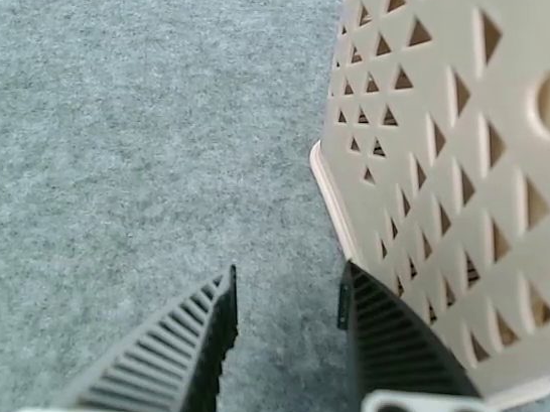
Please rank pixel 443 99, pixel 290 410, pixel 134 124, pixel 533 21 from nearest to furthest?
pixel 533 21, pixel 443 99, pixel 290 410, pixel 134 124

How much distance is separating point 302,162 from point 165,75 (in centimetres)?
8.2

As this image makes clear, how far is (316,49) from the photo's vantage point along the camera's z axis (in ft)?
0.80

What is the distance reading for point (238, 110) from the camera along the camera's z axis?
0.22 metres

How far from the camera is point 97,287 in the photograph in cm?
17.4

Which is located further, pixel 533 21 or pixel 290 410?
pixel 290 410

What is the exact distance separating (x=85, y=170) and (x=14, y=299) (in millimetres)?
58

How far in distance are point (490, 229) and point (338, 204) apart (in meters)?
0.10

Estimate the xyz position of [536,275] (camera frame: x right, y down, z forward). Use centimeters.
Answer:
(4.9, 1.3, 8.7)

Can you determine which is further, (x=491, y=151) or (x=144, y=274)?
(x=144, y=274)

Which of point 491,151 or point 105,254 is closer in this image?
point 491,151

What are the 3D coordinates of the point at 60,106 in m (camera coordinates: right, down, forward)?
(-0.099, -0.046, 0.209)

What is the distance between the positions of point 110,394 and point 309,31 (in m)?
0.22

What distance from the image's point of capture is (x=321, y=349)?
0.571 ft

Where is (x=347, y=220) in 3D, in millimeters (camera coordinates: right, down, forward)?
(29, 6, 187)

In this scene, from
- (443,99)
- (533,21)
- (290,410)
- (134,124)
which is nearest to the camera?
(533,21)

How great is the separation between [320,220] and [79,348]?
0.346ft

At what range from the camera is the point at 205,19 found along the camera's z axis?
24.7cm

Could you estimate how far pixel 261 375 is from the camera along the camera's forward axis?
16.7cm

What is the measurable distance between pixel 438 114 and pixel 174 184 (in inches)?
4.78

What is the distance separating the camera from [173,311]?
0.349 ft

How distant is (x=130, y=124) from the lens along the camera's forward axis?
0.21m

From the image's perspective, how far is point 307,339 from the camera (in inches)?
6.88
